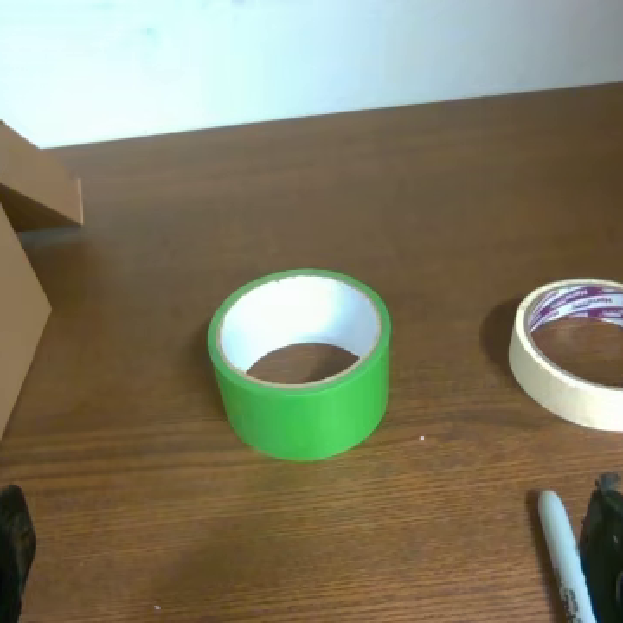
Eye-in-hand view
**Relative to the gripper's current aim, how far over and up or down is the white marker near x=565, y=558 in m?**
0.104 m right and 0.115 m down

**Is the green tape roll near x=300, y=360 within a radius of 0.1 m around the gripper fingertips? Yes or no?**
no

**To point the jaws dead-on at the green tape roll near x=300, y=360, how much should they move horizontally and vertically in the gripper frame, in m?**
0.006 m left and 0.092 m down

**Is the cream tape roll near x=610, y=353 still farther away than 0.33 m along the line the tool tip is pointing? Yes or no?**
no

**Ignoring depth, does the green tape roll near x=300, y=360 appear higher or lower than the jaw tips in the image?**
higher

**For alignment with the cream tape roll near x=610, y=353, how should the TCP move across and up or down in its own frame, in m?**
0.168 m right and 0.081 m down

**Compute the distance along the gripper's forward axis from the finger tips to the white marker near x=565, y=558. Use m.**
0.093 m

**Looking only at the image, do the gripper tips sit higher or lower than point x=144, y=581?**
higher

